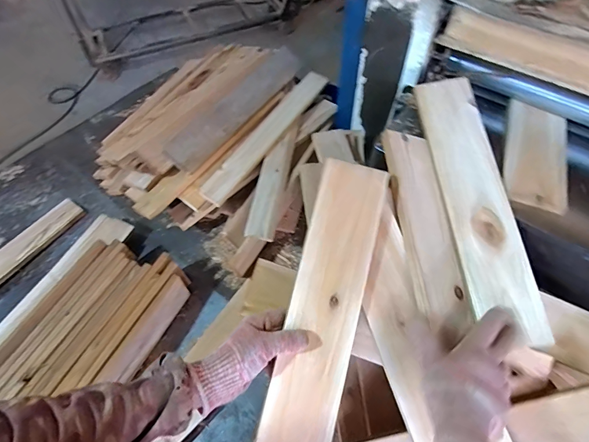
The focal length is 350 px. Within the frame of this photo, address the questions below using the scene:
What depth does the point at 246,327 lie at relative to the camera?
436 mm

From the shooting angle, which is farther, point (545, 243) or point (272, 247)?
point (272, 247)

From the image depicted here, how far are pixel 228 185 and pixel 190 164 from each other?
96 millimetres

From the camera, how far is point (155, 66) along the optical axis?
2219 millimetres

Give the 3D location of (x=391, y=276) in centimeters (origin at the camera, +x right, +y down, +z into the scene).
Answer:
(13.0, 7.5, 46.8)

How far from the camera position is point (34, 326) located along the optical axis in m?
0.62

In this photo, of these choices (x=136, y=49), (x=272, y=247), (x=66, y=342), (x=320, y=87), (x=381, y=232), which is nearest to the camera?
(x=381, y=232)

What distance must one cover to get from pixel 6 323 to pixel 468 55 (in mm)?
996

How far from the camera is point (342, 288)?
0.45 metres

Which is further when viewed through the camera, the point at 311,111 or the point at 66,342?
the point at 311,111

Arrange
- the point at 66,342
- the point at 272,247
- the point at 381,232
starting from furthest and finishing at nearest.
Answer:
the point at 272,247, the point at 66,342, the point at 381,232

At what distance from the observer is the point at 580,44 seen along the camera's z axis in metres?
0.49

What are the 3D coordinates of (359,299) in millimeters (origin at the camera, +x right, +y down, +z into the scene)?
(84, 101, 451)

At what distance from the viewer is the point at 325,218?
46.6cm

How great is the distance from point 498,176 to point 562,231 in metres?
0.12

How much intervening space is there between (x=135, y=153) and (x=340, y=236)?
507mm

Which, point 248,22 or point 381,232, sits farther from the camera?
point 248,22

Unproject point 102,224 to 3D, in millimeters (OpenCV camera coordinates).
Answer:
(-429, 8, 776)

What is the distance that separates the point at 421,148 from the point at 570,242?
25.0 cm

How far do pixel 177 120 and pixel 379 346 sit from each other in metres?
0.64

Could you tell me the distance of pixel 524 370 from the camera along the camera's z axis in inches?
18.89

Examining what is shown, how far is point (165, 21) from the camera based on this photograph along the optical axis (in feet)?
7.15

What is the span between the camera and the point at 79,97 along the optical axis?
210.8cm
